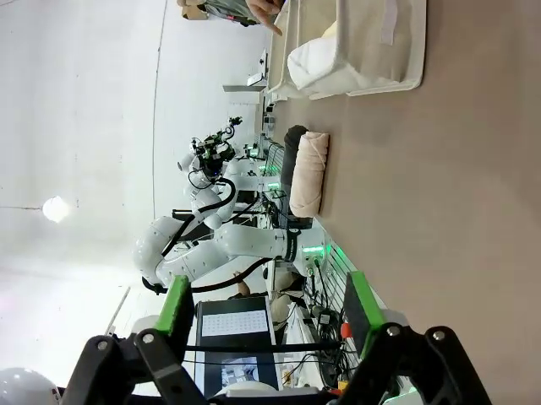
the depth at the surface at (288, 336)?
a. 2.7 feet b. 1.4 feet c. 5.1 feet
c

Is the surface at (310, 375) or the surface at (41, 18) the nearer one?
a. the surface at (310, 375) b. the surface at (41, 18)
a

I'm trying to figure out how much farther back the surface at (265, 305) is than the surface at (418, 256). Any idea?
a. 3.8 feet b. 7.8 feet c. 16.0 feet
a

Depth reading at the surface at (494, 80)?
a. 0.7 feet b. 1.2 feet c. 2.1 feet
a

